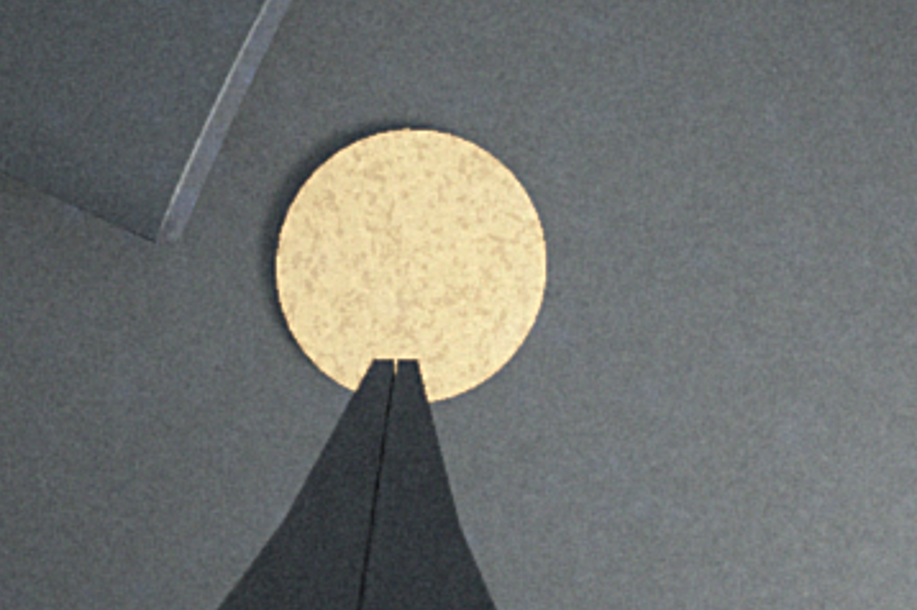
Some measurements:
Which way should I jog the tool to line it up with the box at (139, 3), left or right? Tell me briefly.
Left, judging by the image.
Tell me the horizontal and vertical moves to align the end effector with the spot at (283, 155). Reply in plain English.
Needs 4.1 cm left and 3.0 cm up to point at the spot at (283, 155).
Please give the horizontal and the vertical move that line up the jaws with the spot at (290, 475). Answer in a sentence.
Translate 4.0 cm left and 6.8 cm down.
wrist camera vertical offset from the tool axis to the box
Tell me briefly.
About 8.4 cm up.
How far is the coaster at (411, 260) from where the fingertips are? Answer in a sentence.
The coaster is 7.0 cm away.
